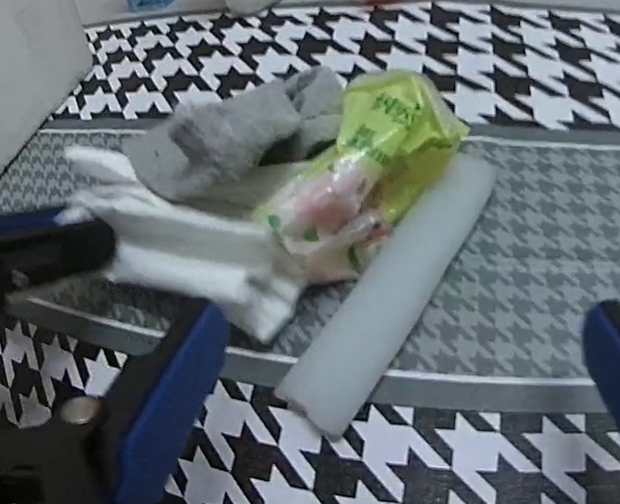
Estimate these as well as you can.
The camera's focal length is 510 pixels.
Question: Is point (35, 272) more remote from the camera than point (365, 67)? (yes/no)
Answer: no

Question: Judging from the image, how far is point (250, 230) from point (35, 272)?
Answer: 6.8 cm

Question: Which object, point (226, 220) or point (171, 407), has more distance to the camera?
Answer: point (226, 220)

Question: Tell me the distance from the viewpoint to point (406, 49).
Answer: 24.7 cm

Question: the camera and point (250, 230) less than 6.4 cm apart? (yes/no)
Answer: no

